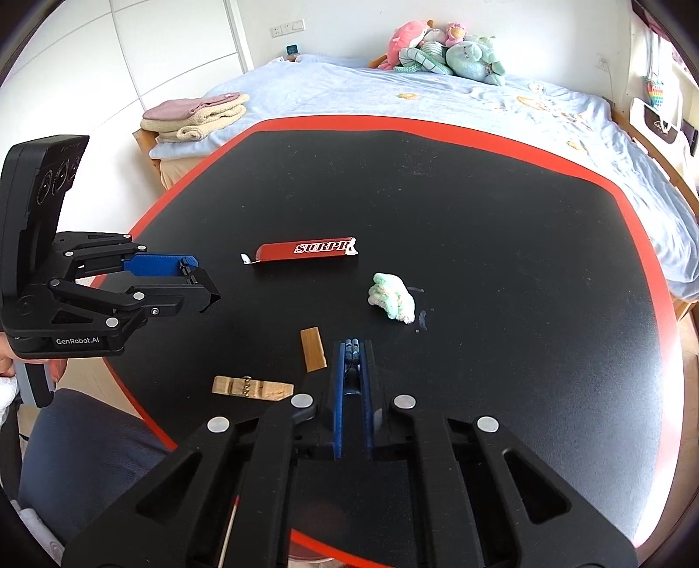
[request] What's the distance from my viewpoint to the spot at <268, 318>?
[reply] 19.0 centimetres
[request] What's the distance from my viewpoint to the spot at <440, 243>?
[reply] 21.3 centimetres
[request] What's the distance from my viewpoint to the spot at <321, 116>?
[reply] 43.6 centimetres
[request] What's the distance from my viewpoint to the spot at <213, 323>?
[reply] 19.3 centimetres
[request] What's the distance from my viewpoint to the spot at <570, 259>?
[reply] 18.4 centimetres
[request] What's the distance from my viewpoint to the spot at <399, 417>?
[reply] 7.3 centimetres
